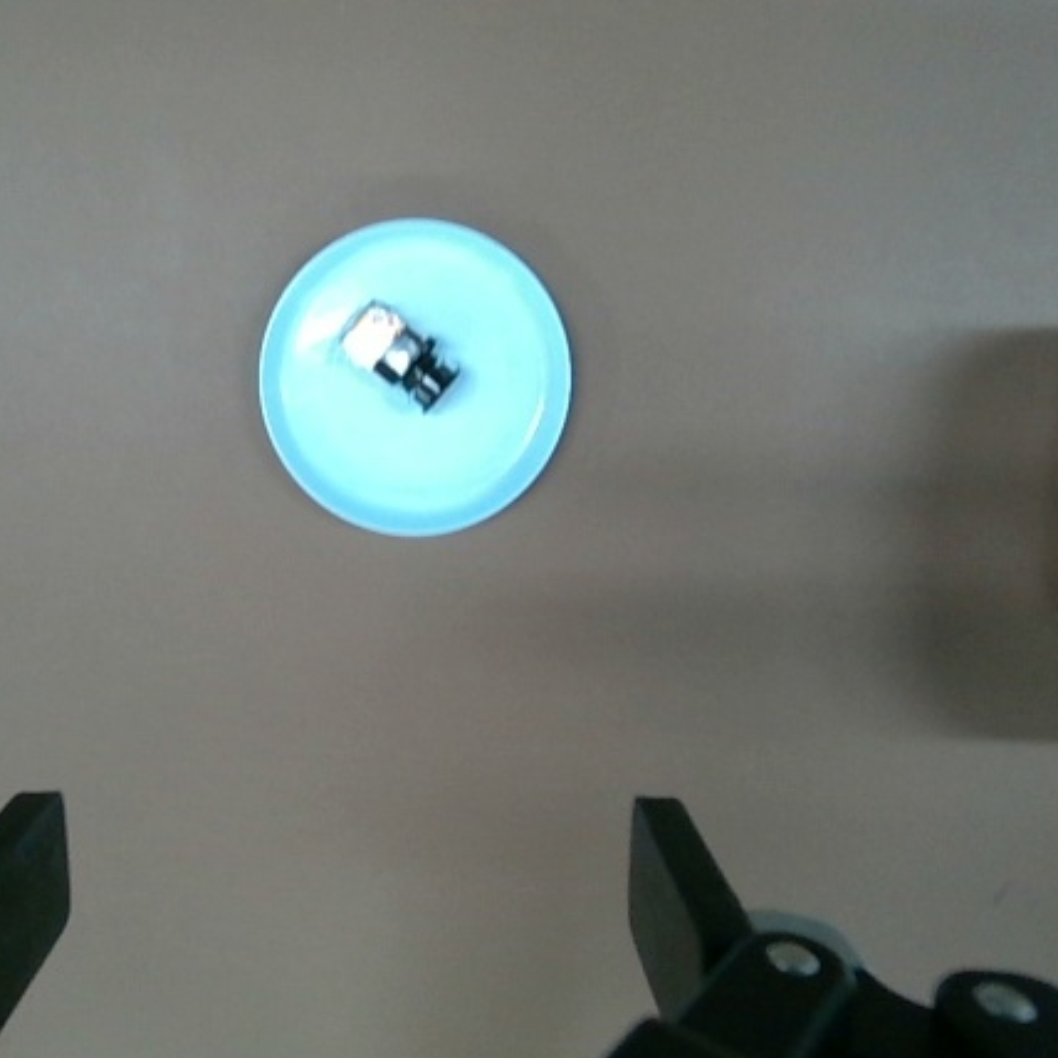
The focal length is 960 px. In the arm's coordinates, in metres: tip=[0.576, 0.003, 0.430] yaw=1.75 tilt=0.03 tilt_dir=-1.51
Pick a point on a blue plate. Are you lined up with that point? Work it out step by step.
Blue plate: pixel (488, 441)
Where the gripper would land: (412, 531)
Gap right in the image ≈ 0.046 m
Gap up in the image ≈ 0.055 m
Image right, in the arm's axes = (cos(yaw), sin(yaw)) = (cos(1.75), sin(1.75)) = (-0.178, 0.984)
Image up, in the arm's axes = (-sin(yaw), cos(yaw)) = (-0.984, -0.178)
Move = gap right × image right + gap up × image up = 0.046 × (-0.178, 0.984) + 0.055 × (-0.984, -0.178) = (-0.062, 0.035) m
Target = tip + move = (0.576, 0.003) + (-0.062, 0.035) = (0.514, 0.038) m
Distance to move = √((-0.062)² + 0.035²) = 0.071 m
Lined up (within 0.02 m)? 0.071 ≥ 0.02, so no
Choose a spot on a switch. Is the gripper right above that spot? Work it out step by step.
Switch: pixel (401, 357)
Where the gripper would land: (412, 531)
Gap right in the image ≈ -0.004 m
Gap up in the image ≈ 0.105 m
Image right, in the arm's axes = (cos(yaw), sin(yaw)) = (cos(1.75), sin(1.75)) = (-0.178, 0.984)
Image up, in the arm's axes = (-sin(yaw), cos(yaw)) = (-0.984, -0.178)
Move = gap right × image right + gap up × image up = -0.004 × (-0.178, 0.984) + 0.105 × (-0.984, -0.178) = (-0.103, -0.023) m
Target = tip + move = (0.576, 0.003) + (-0.103, -0.023) = (0.473, -0.020) m
Distance to move = √((-0.103)² + (-0.023)²) = 0.106 m
Lined up (within 0.02 m)? 0.106 ≥ 0.02, so no
